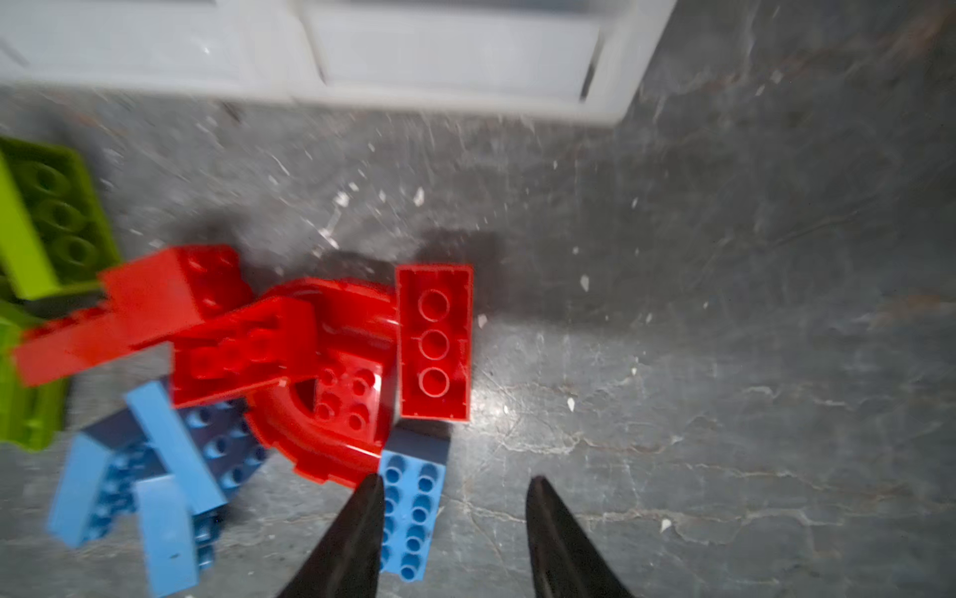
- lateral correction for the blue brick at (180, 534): left
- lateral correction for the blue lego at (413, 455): left
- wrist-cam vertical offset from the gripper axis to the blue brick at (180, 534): down 9 cm
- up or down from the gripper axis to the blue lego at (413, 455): down
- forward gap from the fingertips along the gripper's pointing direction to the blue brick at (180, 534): 4 cm
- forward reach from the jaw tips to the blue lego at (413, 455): 5 cm
